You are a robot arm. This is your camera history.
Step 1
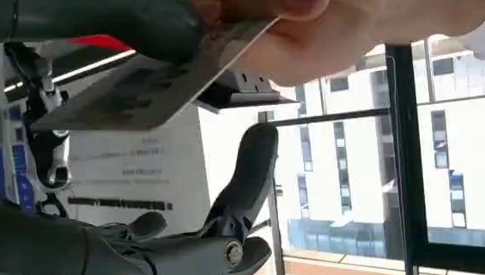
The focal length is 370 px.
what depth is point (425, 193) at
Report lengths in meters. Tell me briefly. 3.47 metres.
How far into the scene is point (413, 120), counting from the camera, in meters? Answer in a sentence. It's 3.36 metres away.
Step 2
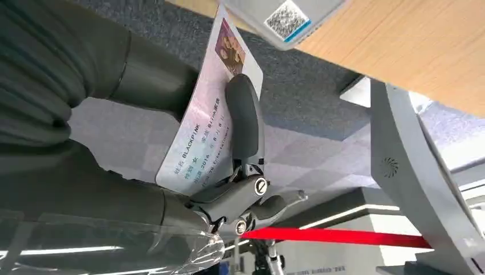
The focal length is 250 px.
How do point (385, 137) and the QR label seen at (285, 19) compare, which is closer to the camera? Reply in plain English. The QR label seen at (285, 19), by the look of it.
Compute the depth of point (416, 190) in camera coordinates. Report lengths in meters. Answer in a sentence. Point (416, 190) sits about 1.01 metres away.
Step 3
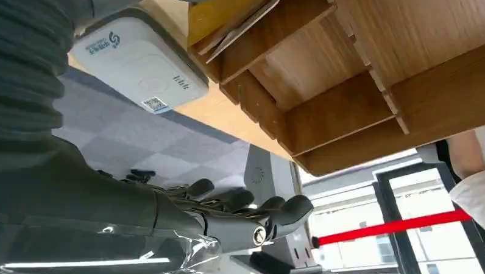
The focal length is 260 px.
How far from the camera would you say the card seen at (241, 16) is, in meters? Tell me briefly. Estimated at 0.17 metres.
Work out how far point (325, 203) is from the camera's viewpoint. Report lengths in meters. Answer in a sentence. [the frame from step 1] I'd say 4.12 metres.
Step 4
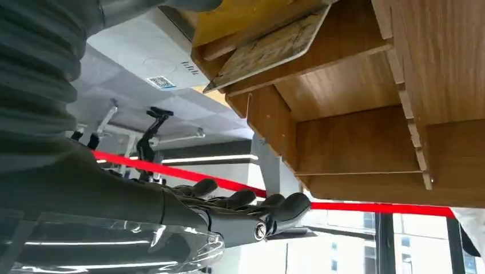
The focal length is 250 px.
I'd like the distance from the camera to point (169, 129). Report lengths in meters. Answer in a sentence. It's 3.49 metres away.
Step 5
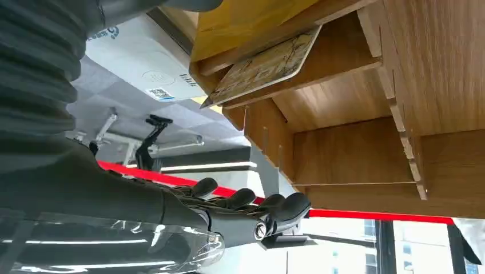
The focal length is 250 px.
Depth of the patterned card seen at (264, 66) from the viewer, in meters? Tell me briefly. 0.11 metres from the camera.
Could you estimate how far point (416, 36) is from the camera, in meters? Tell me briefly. Roughly 0.14 metres.
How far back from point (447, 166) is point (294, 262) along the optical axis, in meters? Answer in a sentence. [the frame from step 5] My estimate is 3.73 metres.
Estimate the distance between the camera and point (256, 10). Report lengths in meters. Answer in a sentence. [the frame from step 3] I'd estimate 0.17 metres.
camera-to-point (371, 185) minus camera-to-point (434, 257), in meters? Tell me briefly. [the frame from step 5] -2.70 metres.
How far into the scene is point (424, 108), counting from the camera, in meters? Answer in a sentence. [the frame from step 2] The depth is 1.69 metres.
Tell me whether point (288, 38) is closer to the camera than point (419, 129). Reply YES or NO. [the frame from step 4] YES.
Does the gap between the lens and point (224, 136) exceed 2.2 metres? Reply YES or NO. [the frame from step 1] YES.
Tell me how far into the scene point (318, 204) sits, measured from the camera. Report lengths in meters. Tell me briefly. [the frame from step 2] Approximately 3.74 metres.
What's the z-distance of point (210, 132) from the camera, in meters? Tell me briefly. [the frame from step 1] Depth: 3.48 metres.
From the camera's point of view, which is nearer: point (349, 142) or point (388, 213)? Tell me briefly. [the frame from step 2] Point (349, 142), by the look of it.
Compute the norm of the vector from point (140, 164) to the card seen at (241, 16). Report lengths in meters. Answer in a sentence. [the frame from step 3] I get 2.60 metres.
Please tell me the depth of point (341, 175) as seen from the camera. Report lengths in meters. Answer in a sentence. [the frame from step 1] Point (341, 175) sits about 4.01 metres away.
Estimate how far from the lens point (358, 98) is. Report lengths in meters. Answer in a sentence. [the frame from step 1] Point (358, 98) sits about 3.85 metres away.
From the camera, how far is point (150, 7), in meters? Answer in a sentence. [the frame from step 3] It's 0.23 metres away.
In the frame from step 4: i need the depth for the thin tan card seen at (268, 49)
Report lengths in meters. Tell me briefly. Depth: 0.10 metres.
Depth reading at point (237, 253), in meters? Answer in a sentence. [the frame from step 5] It's roughly 3.21 metres from the lens.
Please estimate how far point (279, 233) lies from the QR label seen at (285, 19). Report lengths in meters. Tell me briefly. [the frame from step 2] Approximately 0.70 metres.
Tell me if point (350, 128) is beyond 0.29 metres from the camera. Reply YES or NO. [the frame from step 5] NO.
